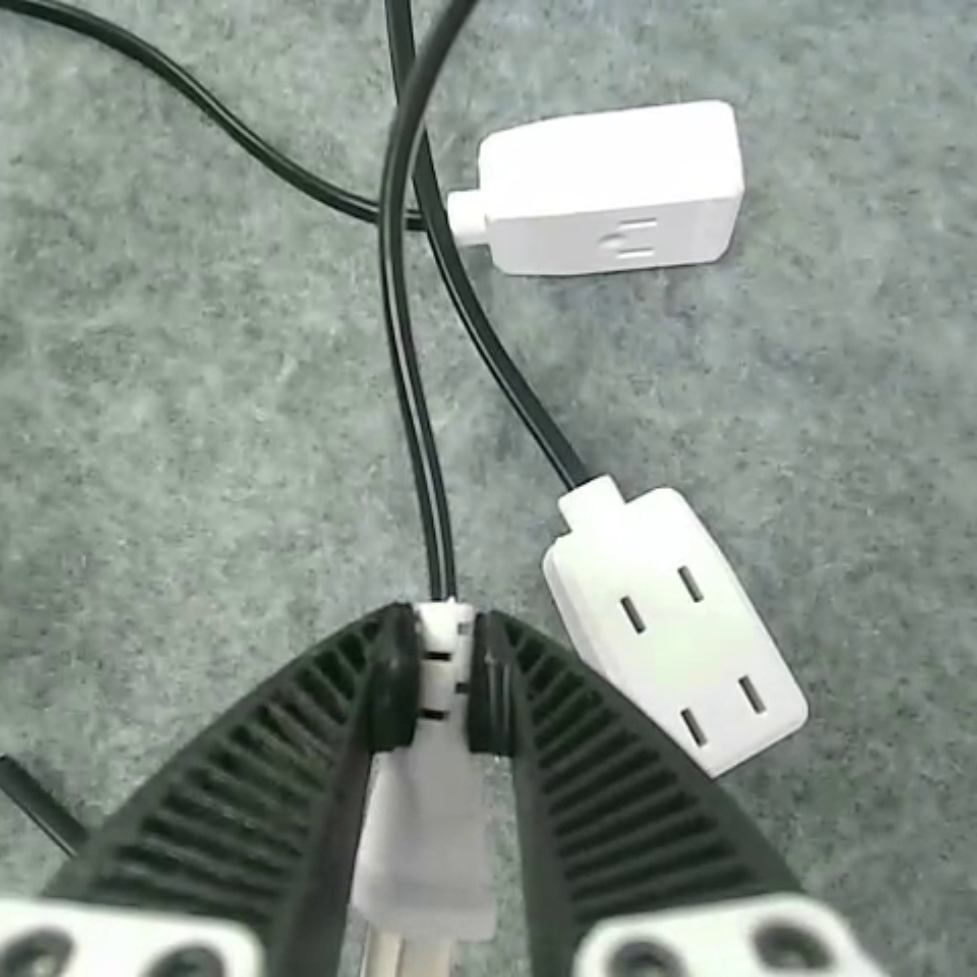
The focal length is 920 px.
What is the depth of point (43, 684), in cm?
17.5
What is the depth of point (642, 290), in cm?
20.0
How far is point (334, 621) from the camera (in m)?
0.181
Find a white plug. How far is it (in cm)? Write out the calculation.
Position in the image: (658, 611)
Edge pixels: (584, 486), (741, 760)
Size in the image = √((741 - 584)² + (760 - 486)²) = 316 px
Physical size ≈ 5.6 cm
Distance = focal length × physical size / size in the image = 920 × 5.6 / 316 = 16.3 cm
